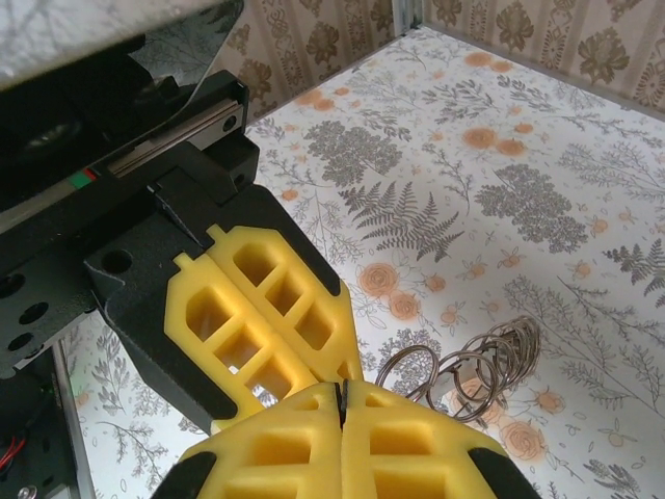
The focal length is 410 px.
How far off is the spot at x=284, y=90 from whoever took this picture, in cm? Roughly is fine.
72

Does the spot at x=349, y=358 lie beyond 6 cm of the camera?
Yes.

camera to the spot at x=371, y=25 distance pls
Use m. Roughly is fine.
0.74

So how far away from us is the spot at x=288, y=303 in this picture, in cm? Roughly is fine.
12

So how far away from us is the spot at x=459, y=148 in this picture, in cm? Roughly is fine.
51

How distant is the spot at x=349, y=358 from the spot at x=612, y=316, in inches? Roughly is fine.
13

